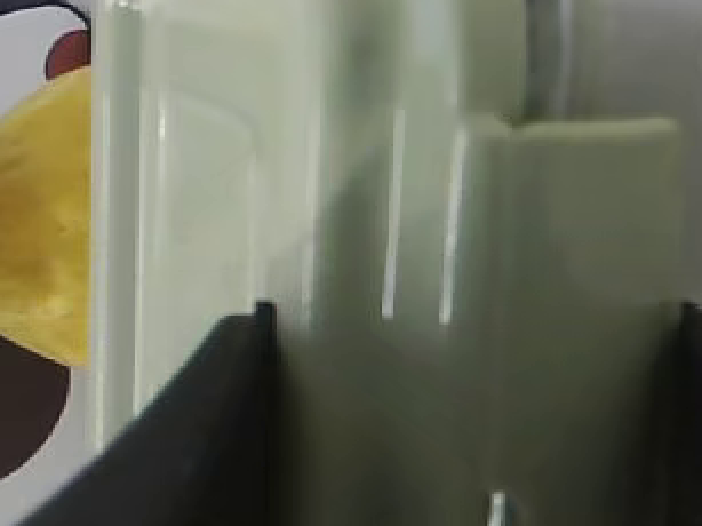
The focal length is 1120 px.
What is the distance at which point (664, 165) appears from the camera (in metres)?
0.10

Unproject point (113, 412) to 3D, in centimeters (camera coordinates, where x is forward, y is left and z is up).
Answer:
(16.7, 3.3, -2.1)

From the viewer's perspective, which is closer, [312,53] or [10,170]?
[312,53]

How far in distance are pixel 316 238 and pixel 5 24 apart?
0.992 feet

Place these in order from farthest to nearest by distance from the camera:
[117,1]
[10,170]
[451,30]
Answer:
[10,170] → [117,1] → [451,30]

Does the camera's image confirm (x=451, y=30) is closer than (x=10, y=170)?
Yes

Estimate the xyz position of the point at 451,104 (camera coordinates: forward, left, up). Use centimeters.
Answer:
(9.4, -0.8, 1.3)

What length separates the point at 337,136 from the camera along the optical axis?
102 millimetres

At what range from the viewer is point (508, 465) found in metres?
0.10

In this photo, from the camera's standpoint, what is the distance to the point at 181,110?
138 millimetres

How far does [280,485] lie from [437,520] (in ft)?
0.05

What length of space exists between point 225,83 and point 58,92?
151mm

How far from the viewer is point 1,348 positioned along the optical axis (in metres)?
0.34

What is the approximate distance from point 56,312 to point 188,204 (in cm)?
13.0

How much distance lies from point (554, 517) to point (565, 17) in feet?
0.15

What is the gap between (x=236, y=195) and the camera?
0.13m

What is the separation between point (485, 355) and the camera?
96mm

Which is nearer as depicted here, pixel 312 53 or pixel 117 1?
pixel 312 53

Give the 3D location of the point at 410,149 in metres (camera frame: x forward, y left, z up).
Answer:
(0.099, -0.005, 0.010)

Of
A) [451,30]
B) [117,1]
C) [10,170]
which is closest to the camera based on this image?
[451,30]

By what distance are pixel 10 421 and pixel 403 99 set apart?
272 mm

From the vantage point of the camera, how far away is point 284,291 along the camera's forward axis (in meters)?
0.11

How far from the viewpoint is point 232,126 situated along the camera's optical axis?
0.13 meters
